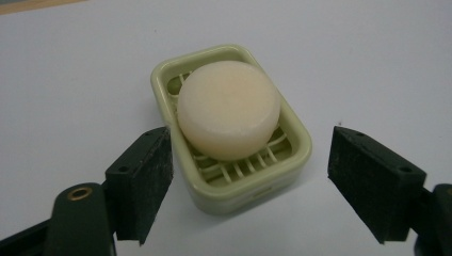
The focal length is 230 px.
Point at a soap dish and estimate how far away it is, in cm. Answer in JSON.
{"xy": [297, 155], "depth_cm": 14.5}
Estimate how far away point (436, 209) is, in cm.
6.0
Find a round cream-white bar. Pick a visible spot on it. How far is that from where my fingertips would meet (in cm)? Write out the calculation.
Where the fingertips would meet: at (247, 141), depth ≈ 11.2 cm
Round cream-white bar: at (229, 109), depth ≈ 14.2 cm
Ahead = object depth − fingertip depth = 14.2 − 11.2 = 3.0 cm
Right of the fingertips ≈ -0.8 cm
Down from the fingertips ≈ -1.8 cm
Distance = √(ahead² + right² + down²) = √(3.0² + (-0.8)² + (-1.8)²) = 3.6 cm
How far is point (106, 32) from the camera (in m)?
0.252
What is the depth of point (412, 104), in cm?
20.9
